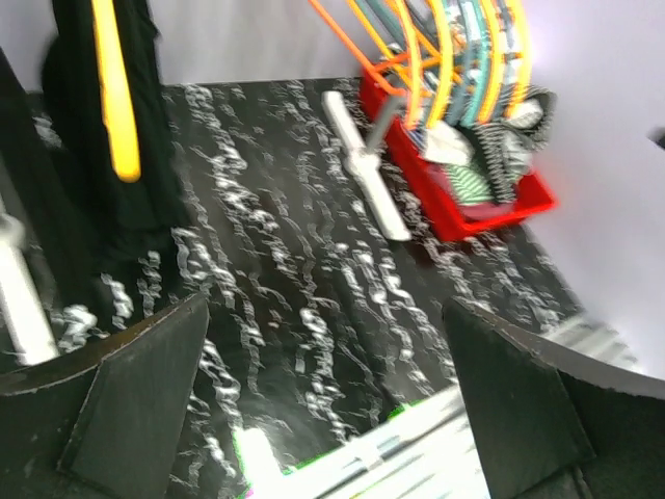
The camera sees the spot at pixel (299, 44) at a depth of 0.81 meters.
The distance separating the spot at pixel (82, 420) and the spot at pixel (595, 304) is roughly 0.98 meters.
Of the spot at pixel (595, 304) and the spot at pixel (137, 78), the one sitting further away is the spot at pixel (595, 304).
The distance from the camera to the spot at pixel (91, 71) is 0.35 meters.
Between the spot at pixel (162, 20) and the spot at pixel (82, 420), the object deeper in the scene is the spot at pixel (162, 20).
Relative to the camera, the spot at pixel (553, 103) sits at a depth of 0.82 meters.
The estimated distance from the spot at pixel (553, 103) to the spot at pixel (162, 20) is 0.75 meters.
